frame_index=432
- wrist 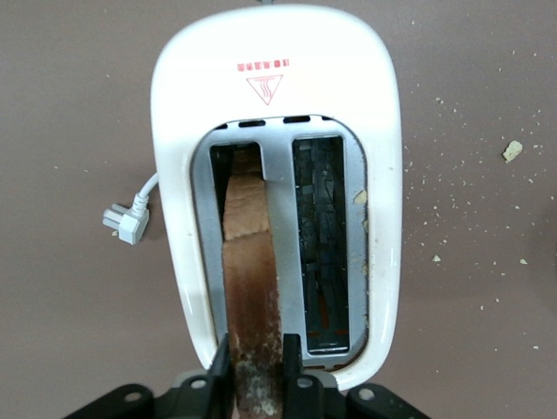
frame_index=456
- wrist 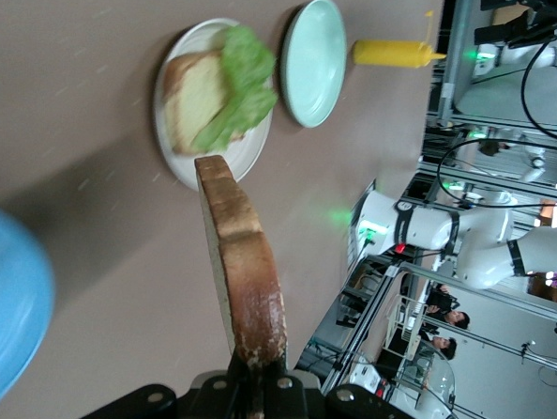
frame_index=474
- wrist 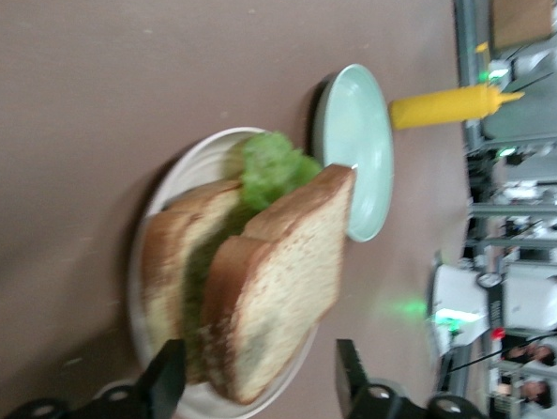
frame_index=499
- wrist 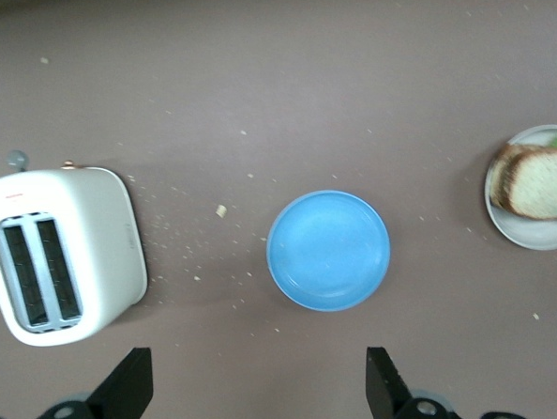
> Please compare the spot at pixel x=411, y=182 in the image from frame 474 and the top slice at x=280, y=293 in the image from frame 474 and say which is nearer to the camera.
the top slice at x=280, y=293 in the image from frame 474
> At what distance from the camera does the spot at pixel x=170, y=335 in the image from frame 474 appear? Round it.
0.18 metres
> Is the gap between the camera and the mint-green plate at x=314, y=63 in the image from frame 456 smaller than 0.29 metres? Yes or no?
no
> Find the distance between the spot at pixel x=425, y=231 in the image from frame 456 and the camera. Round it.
1.00 metres
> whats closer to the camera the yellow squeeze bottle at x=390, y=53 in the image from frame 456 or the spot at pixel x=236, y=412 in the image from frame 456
the spot at pixel x=236, y=412 in the image from frame 456
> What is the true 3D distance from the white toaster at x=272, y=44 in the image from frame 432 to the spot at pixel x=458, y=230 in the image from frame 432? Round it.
0.28 metres
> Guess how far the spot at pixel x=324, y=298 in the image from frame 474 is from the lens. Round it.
0.26 metres
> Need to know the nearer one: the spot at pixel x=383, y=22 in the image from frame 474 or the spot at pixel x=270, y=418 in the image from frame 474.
the spot at pixel x=270, y=418 in the image from frame 474
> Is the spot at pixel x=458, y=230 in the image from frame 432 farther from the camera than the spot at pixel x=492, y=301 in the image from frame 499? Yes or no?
no
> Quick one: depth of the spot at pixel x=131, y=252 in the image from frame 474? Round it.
0.21 metres
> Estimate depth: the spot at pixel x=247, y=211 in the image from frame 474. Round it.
0.23 metres
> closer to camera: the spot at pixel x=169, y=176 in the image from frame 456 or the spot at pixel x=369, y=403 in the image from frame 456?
the spot at pixel x=369, y=403 in the image from frame 456
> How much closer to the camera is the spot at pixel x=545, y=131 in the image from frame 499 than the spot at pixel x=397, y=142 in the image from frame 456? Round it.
0.68 metres
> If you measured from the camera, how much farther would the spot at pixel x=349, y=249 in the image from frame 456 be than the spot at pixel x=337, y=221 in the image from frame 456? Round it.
0.15 metres
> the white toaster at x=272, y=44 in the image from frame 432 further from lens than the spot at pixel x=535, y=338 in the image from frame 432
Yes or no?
no
